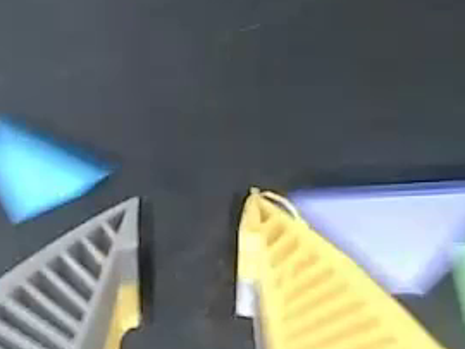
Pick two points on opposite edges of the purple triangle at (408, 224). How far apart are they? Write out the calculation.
Actual span ≈ 3.5 cm
Endpoints: (406, 184), (412, 294)
Span in pixels = √((412 − 406)² + (294 − 184)²) = 110 px
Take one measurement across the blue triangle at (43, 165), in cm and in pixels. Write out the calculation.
Actual span ≈ 3.3 cm
Endpoints: (19, 122), (65, 203)
Span in pixels = √((65 − 19)² + (203 − 122)²) = 93 px
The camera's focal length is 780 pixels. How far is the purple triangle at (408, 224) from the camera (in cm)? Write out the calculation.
Distance = focal length × actual span ÷ span in pixels = 780 × 3.5 ÷ 110 = 24.8 cm
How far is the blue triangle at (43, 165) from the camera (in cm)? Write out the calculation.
Distance = focal length × actual span ÷ span in pixels = 780 × 3.3 ÷ 93 = 27.7 cm
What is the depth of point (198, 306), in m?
0.267
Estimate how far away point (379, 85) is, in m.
0.230
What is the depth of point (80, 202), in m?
0.278
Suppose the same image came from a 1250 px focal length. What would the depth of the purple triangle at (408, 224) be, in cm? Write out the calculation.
Distance = focal length × actual span ÷ span in pixels = 1250 × 3.5 ÷ 110 = 39.8 cm
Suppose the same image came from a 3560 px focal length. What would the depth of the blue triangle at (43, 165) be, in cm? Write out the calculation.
Distance = focal length × actual span ÷ span in pixels = 3560 × 3.3 ÷ 93 = 126.3 cm
